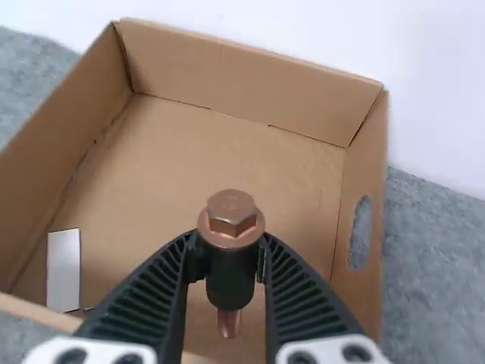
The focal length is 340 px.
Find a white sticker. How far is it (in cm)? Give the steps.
Position in the image: (64, 268)
Opposite edges: (47, 269), (79, 270)
Span in pixels = sqrt((79 - 47)^2 + (270 - 269)^2) = 32 px
Real span ≈ 1.9 cm
Depth = focal length * real span / span in pixels = 340 * 1.9 / 32 = 20.2 cm
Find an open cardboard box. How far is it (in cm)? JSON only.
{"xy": [197, 152], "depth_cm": 27.3}
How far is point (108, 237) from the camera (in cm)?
22.7
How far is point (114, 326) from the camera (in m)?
0.08
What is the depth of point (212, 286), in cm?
12.4
